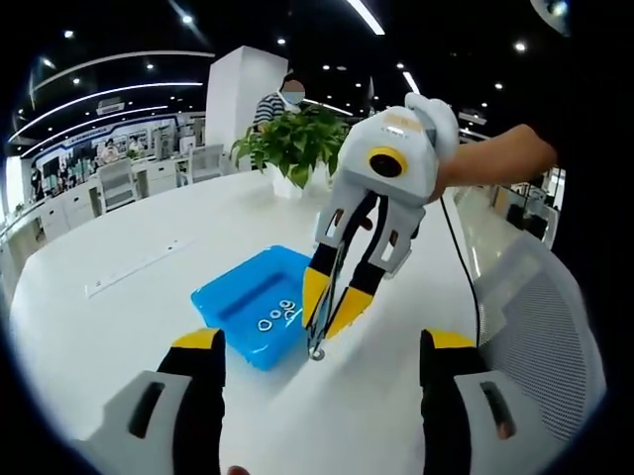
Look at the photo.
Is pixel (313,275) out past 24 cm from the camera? no
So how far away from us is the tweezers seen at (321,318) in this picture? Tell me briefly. 15.9 cm.
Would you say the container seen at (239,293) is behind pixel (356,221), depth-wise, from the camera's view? yes
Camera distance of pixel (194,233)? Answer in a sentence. The depth is 45.4 cm.
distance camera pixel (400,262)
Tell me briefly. Around 15.5 cm.
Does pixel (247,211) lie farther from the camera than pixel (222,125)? no
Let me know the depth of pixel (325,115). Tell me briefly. Roughly 61.4 cm.
